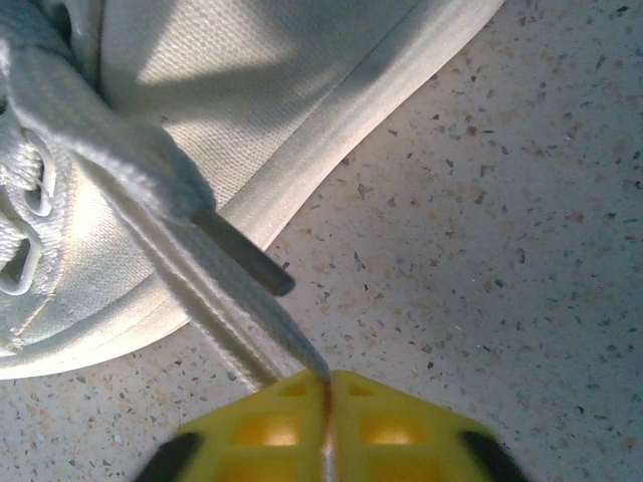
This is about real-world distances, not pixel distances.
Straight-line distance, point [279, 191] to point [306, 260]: 1 inch.
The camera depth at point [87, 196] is 4 inches.
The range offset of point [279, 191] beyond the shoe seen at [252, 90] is 1 inch.
